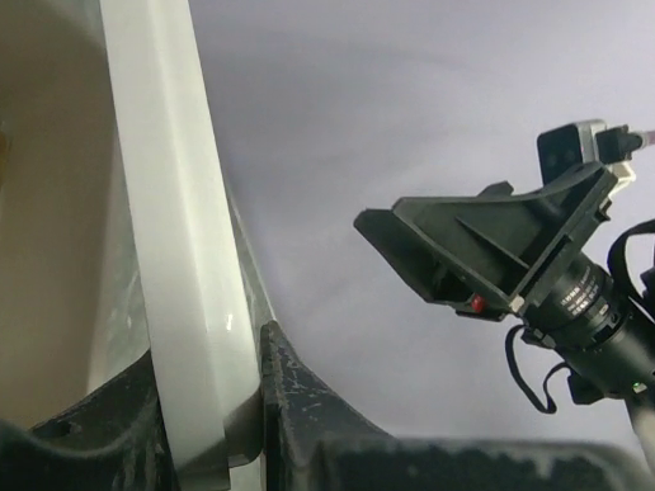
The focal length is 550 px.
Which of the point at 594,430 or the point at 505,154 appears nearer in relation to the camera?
the point at 505,154

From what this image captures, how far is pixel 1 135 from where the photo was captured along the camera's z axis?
365mm

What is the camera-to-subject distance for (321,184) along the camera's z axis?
747 millimetres

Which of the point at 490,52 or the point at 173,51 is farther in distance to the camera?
the point at 490,52

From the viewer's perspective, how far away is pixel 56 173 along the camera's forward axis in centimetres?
34.4

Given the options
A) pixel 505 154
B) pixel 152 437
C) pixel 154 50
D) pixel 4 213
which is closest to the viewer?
pixel 152 437

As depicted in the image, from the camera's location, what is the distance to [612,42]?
0.60m

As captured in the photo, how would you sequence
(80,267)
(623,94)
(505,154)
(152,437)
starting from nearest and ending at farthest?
(152,437) → (80,267) → (623,94) → (505,154)

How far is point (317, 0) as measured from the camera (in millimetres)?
680

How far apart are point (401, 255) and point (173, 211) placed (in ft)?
0.94

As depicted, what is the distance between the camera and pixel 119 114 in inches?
3.91

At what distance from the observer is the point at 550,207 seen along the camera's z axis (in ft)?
1.06

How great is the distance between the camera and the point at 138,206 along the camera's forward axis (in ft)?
0.32

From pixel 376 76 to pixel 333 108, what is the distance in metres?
0.07

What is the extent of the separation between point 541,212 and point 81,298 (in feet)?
0.86

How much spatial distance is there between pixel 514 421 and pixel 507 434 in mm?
24

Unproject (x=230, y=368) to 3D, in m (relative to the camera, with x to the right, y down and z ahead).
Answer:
(-0.018, 0.022, 0.097)

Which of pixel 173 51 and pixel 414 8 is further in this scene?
pixel 414 8

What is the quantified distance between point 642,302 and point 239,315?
334 mm

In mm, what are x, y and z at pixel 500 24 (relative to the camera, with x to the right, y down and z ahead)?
(185, -240, 630)

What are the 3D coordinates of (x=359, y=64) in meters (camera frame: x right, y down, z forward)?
(0.037, -0.222, 0.686)

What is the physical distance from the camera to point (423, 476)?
33 millimetres

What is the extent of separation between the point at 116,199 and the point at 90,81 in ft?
0.31
